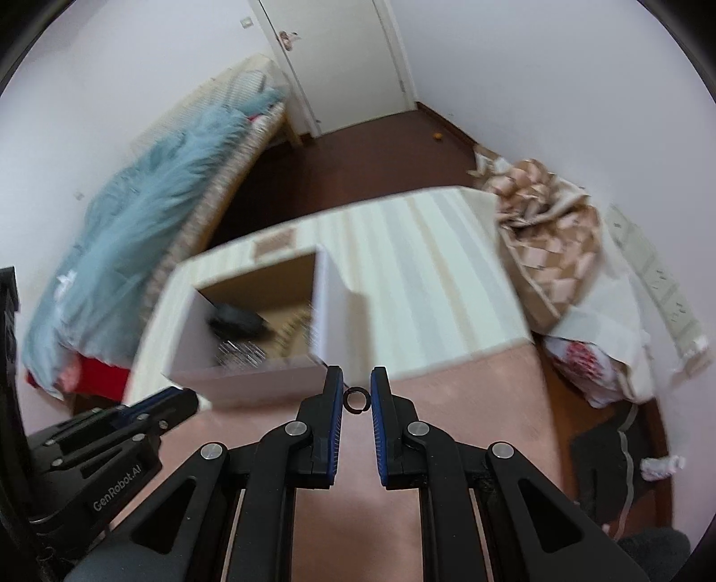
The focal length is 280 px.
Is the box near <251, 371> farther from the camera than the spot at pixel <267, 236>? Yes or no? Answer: no
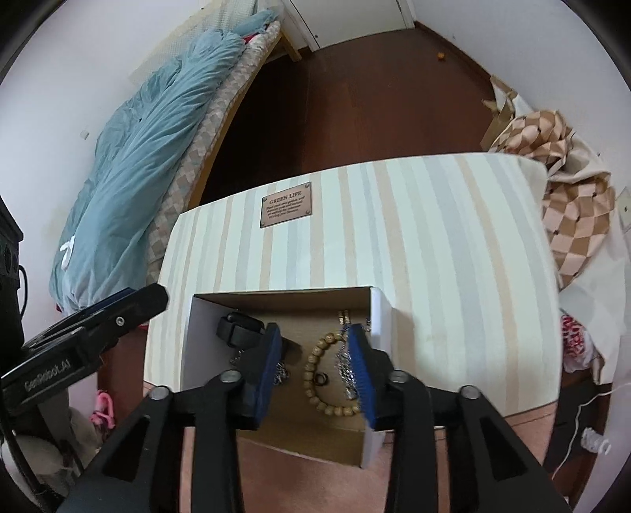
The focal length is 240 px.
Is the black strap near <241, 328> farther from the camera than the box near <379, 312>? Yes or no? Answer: yes
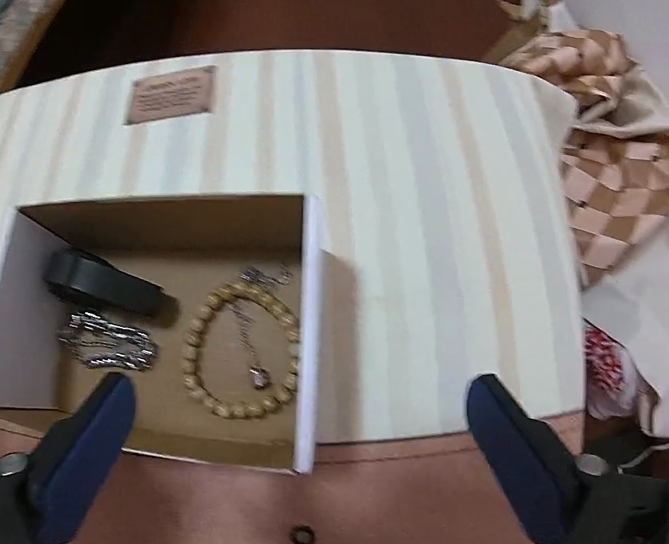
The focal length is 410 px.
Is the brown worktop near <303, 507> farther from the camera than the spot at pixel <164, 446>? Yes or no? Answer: yes
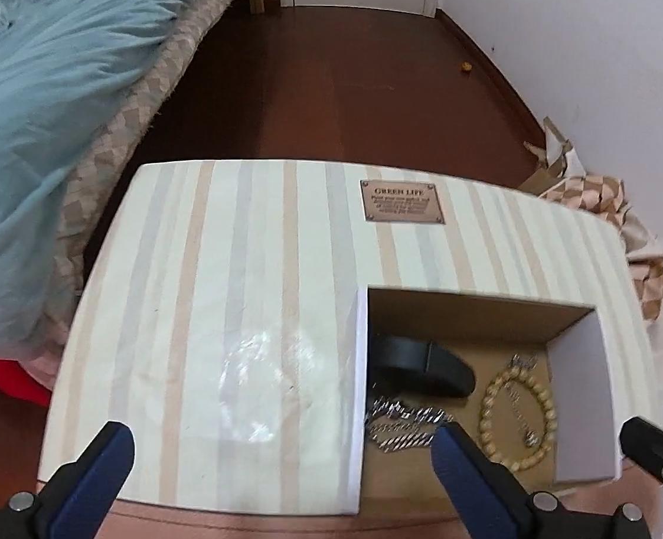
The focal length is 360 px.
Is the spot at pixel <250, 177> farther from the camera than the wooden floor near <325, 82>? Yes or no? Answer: no
